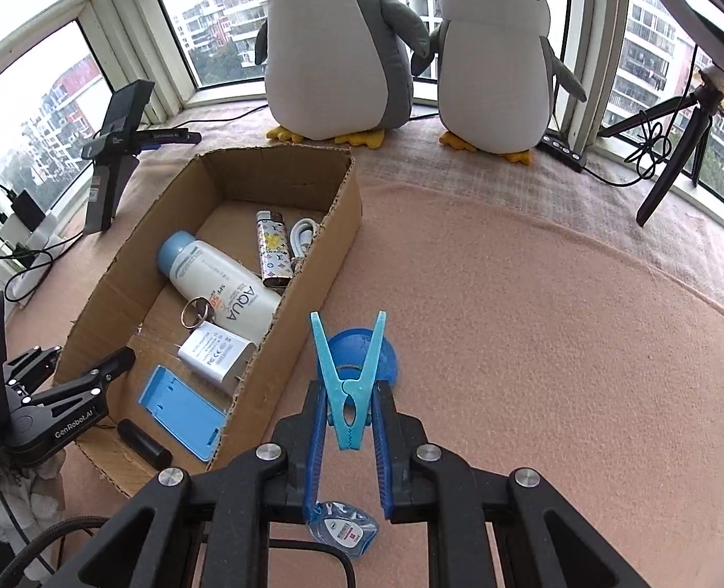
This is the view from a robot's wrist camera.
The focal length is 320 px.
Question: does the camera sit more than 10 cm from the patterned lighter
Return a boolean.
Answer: true

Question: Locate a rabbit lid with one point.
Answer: no rabbit lid in this image

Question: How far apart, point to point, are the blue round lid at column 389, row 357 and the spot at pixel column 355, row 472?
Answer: about 7.3 cm

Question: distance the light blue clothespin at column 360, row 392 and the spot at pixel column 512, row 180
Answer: about 27.7 cm

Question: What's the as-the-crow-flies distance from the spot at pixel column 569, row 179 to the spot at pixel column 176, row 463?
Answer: about 44.1 cm

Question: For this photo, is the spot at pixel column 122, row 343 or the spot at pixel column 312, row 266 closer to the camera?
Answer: the spot at pixel column 312, row 266

